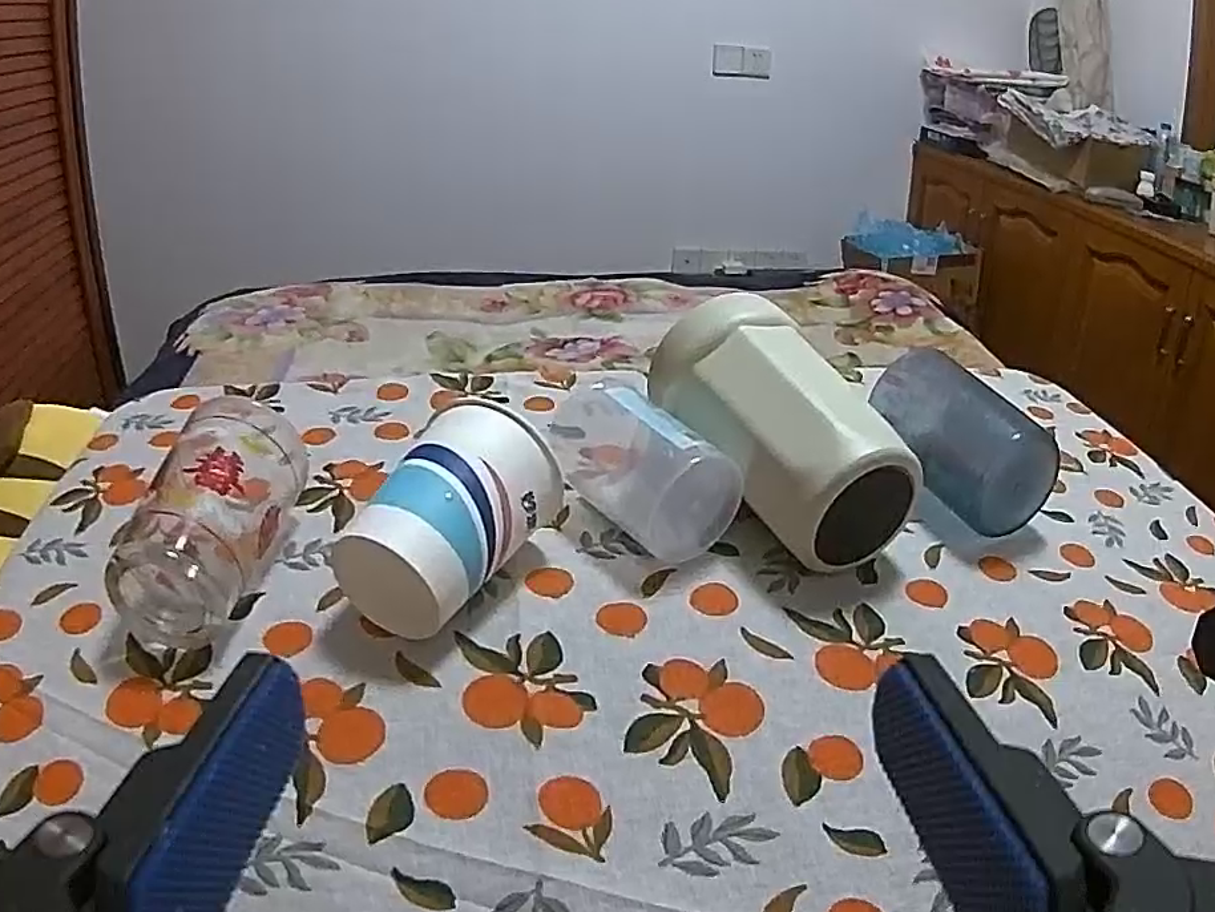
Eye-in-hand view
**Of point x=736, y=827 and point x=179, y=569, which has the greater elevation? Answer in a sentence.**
The one that's higher is point x=179, y=569.

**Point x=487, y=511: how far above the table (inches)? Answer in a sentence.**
Relative to the table, the height of point x=487, y=511 is 1.8 inches.

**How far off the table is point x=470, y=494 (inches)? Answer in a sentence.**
Relative to the table, the height of point x=470, y=494 is 2.0 inches.

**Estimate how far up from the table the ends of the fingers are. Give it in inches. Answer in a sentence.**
To bring its tips level with the table, the hand must descend 5.0 inches.

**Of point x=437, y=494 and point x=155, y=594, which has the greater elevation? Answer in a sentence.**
The one that's higher is point x=437, y=494.

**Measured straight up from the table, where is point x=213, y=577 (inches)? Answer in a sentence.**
Point x=213, y=577 is 1.2 inches above the table.

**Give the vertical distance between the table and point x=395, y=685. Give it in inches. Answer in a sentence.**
Measured up from the table, point x=395, y=685 is at 0.0 inches.

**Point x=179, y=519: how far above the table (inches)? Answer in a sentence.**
Measured up from the table, point x=179, y=519 is at 2.0 inches.

